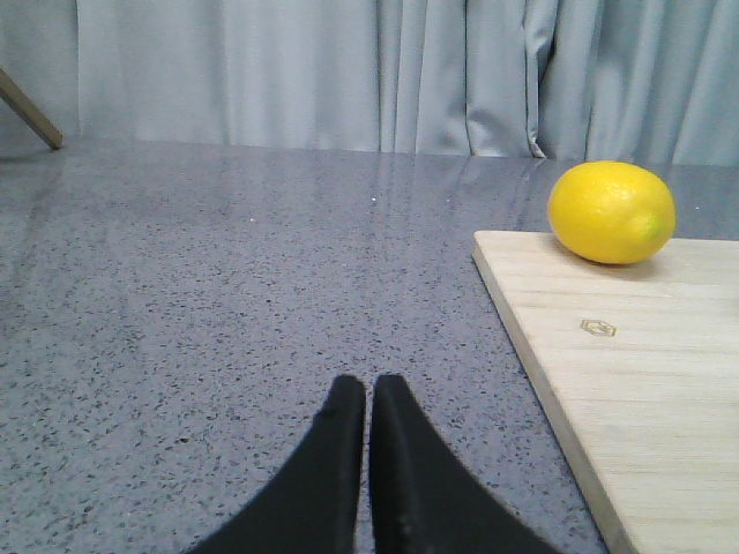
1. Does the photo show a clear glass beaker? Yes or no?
no
2. between the surface at 214,281 and the surface at 719,20 which is further from camera
the surface at 719,20
3. how far past the surface at 440,523 is the surface at 1,321, depth-wise
about 0.241 metres
4. Next: the surface at 656,65 or the grey speckled countertop at 232,290, which is closer to the camera? Not visible? Then just say 'None'.
the grey speckled countertop at 232,290
